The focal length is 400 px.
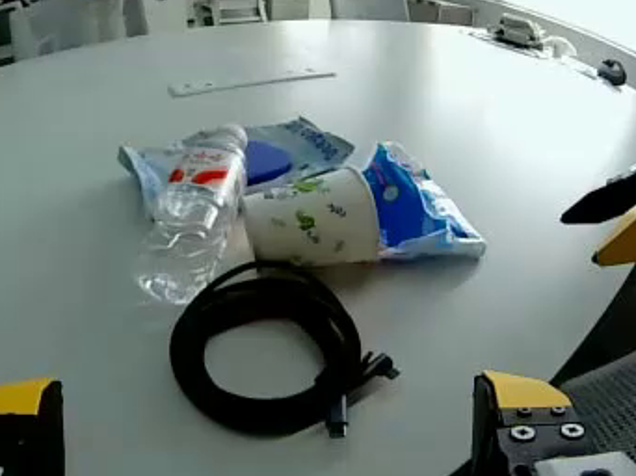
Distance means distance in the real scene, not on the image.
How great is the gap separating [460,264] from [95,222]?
307mm

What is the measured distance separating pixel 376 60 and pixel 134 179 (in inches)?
24.67

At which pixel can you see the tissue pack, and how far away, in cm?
(424, 211), 30.8 cm

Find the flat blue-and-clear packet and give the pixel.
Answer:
(291,147)

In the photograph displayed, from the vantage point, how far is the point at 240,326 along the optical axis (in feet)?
0.78

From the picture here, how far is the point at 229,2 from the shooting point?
114.72 inches

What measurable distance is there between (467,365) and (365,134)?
1.060ft

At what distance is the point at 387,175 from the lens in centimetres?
35.4

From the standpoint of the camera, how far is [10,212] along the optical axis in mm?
295

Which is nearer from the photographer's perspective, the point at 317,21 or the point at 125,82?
the point at 125,82

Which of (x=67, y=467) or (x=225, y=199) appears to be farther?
(x=225, y=199)

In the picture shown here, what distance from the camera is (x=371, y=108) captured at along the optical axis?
0.55 meters

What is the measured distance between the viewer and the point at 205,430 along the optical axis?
182 millimetres

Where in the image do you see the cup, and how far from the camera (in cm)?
(317,220), 24.8 cm

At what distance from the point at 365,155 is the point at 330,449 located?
32.2cm

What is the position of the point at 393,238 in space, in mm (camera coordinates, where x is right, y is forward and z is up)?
(60, 309, -1)

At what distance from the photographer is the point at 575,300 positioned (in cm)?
27.6

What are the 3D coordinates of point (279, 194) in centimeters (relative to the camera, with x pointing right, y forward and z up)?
(-2.5, 25.5, 2.9)

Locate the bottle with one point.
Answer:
(190, 212)

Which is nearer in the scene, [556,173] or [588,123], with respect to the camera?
[556,173]

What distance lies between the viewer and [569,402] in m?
0.09
